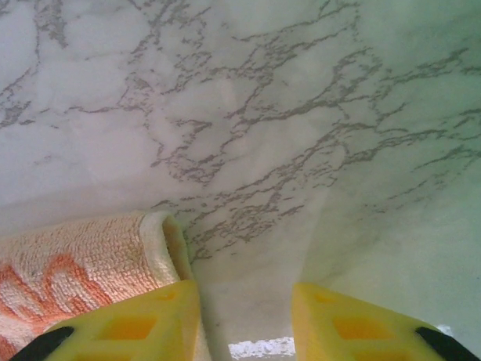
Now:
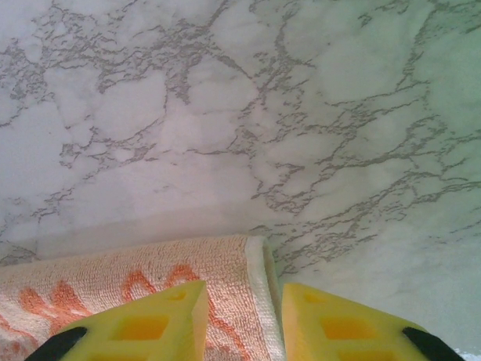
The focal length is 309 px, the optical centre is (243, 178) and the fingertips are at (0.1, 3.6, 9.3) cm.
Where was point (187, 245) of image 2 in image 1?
[72, 229]
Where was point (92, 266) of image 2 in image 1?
out of view
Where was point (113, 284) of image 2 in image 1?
out of view
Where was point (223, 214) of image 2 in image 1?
[119, 189]
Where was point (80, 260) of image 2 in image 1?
out of view
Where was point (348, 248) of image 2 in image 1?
[269, 224]
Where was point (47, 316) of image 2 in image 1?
out of view
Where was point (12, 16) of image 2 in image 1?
out of view
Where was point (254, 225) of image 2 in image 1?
[156, 201]
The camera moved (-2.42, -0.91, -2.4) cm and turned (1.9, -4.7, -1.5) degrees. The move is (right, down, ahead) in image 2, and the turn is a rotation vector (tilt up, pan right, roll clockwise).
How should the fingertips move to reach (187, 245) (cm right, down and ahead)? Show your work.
In image 1: (72, 229)
Lens distortion: small
Without the rotation = (72, 229) rotated by (-1.9, 4.7, 1.5) degrees = (102, 233)
Parallax in x = 102 - 187 = -85 px
Pixels from centre = 102 - 243 = -141 px
Depth = (focal length * move right - pixels from centre * move ahead) / parallax = (309 * (-2.42) - (-141) * (-2.4)) / (-85) = (-747.78 - 338.4) / (-85) = -1086.18 / (-85) = 12.8 cm
Right of the camera = (x - centre x) * depth / focal length = (187 - 243) * 12.8 / 309 = -2.3 cm
Down from the camera = (y - centre y) * depth / focal length = (245 - 178) * 12.8 / 309 = 2.8 cm
Offset = (right, down, depth) - fingertips = (-2.3, 2.8, 12.8) - (0.1, 3.6, 9.3) = (-2.4, -0.8, 3.5) cm
Would the fingertips close on that exact spot? no
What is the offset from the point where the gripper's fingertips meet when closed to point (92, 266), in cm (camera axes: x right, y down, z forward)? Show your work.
In image 1: out of view, so can't triangulate
Estimated depth: about 13.7 cm
Right of the camera = (x - centre x) * depth / focal length = (92 - 243) * 13.7 / 309 = -6.7 cm
Down from the camera = (y - centre y) * depth / focal length = (266 - 178) * 13.7 / 309 = 3.9 cm
Offset = (right, down, depth) - fingertips = (-6.7, 3.9, 13.7) - (0.1, 3.6, 9.3) = (-6.8, 0.3, 4.4) cm
Would the fingertips close on that exact spot? no
